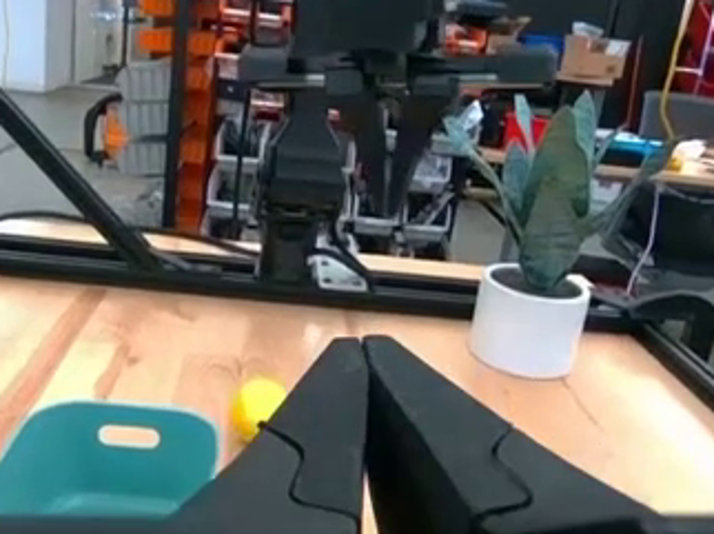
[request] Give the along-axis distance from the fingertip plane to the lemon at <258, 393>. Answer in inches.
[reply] 12 inches ahead.
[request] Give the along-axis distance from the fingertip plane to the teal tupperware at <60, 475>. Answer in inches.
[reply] 9 inches ahead.
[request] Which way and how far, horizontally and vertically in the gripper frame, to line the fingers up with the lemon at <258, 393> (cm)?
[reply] Move the gripper 3 centimetres left and 20 centimetres down.
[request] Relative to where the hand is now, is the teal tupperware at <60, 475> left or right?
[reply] Easy: left.
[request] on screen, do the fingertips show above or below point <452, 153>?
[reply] The fingertips appear below point <452, 153> in the image.
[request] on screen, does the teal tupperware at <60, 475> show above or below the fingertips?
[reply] The teal tupperware at <60, 475> appears below the fingertips in the photo.
